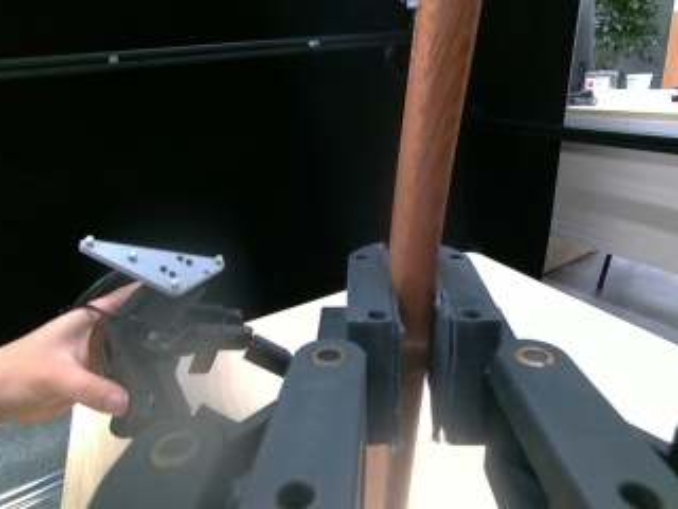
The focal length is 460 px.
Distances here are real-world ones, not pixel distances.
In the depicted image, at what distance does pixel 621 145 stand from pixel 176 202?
3.850 ft

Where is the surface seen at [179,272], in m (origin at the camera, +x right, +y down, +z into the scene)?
(-0.110, 0.012, 0.324)

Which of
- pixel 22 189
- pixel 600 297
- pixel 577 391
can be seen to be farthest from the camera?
pixel 600 297

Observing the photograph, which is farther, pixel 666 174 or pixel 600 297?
pixel 600 297

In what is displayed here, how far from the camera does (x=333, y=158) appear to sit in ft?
4.921

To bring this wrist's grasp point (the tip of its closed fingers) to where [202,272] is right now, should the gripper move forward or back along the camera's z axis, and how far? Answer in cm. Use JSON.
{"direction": "forward", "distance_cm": 22.3}

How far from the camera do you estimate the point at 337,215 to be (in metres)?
1.568

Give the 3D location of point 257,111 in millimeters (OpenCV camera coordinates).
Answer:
(-233, -411, 1335)

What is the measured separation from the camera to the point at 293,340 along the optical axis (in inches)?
23.12

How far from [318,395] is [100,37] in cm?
129.6

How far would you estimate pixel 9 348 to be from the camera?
331mm

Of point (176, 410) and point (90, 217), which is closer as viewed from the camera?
point (176, 410)

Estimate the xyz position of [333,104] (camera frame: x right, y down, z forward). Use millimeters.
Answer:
(-15, -468, 1444)

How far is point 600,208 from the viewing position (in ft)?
5.137

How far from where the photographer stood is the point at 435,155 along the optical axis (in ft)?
0.263

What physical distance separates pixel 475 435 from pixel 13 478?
5.552 feet

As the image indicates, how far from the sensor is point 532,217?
1.408 metres

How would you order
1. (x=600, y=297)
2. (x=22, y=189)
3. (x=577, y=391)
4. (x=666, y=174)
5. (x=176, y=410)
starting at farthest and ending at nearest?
(x=600, y=297), (x=666, y=174), (x=22, y=189), (x=176, y=410), (x=577, y=391)

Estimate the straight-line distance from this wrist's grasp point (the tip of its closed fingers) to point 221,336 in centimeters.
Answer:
29.2

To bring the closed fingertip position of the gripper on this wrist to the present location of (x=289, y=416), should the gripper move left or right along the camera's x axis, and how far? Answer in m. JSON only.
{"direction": "left", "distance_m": 0.022}

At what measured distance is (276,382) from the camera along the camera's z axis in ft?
1.686

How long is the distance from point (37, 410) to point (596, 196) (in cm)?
169.8

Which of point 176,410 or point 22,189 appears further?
point 22,189

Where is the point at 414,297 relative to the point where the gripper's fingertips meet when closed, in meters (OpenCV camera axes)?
(-0.001, 0.002, -0.022)

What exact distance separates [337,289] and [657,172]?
1.096 metres

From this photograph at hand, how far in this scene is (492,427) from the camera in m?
0.076

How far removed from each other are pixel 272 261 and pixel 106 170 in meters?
0.539
